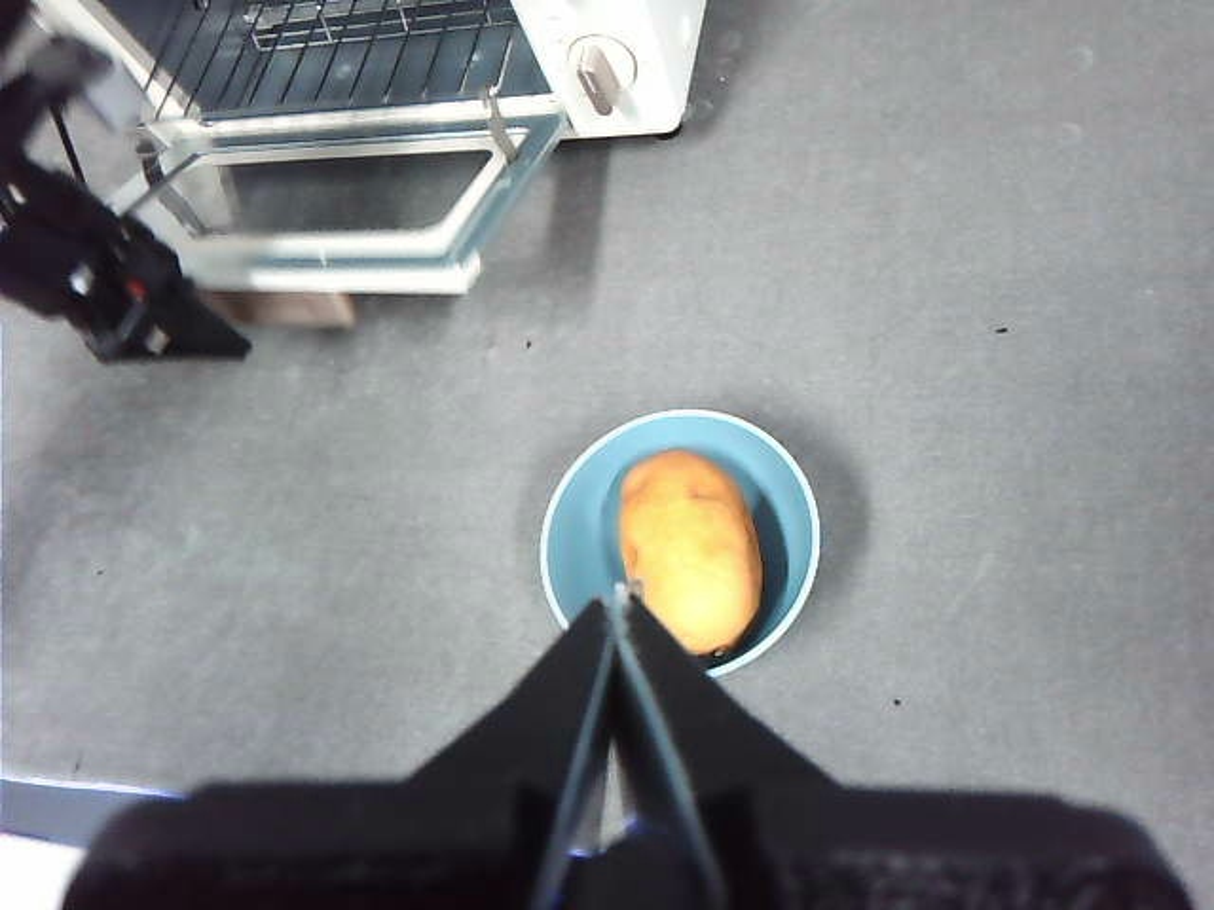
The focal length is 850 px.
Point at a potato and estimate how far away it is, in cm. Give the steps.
Location: (691, 546)
Edge pixels: (657, 453), (724, 652)
Apparent size = √((724 − 657)² + (652 − 453)²) = 210 px
True size ≈ 9.2 cm
Depth = focal length × true size ÷ apparent size = 850 × 9.2 ÷ 210 = 37.2 cm
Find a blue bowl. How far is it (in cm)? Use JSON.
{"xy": [790, 514], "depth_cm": 37.1}
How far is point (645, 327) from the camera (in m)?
0.47
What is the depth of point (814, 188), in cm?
48.0
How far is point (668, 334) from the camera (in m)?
0.47
